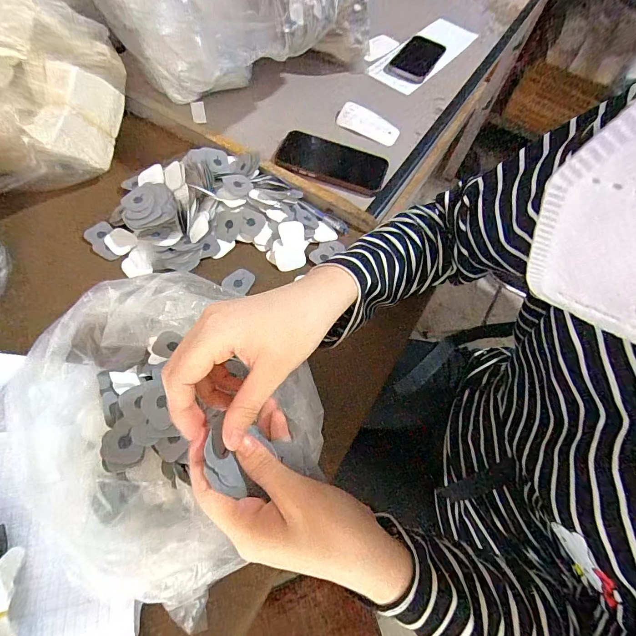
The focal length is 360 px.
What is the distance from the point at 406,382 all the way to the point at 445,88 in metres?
0.561

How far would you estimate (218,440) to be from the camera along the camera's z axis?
236mm

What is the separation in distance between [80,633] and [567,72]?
189.1cm

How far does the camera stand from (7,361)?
14.75 inches

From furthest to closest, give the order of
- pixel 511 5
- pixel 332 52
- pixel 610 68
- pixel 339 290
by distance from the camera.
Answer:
pixel 610 68 → pixel 511 5 → pixel 332 52 → pixel 339 290

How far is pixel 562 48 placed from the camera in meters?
1.289

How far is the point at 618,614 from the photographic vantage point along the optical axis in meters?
0.222

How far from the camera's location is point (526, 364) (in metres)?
0.361

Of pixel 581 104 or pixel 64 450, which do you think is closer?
pixel 64 450

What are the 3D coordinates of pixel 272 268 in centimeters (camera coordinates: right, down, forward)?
(-5.9, -6.4, 46.8)

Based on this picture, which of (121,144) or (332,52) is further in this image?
(332,52)

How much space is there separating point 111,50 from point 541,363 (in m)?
0.682

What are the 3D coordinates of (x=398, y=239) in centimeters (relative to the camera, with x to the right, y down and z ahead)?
(7.6, -7.5, 34.5)

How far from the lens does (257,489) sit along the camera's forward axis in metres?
0.237

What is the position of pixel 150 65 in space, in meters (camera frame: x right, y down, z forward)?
(-0.255, -0.385, 0.551)

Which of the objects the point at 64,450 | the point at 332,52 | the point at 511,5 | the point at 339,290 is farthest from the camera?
the point at 511,5

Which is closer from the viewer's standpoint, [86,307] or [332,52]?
[86,307]

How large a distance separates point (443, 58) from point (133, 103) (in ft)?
1.932

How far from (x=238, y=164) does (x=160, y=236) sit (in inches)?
6.14

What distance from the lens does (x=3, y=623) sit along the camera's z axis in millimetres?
264

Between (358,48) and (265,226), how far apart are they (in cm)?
42.4

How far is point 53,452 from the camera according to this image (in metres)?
0.307

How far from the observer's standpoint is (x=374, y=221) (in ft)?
1.630
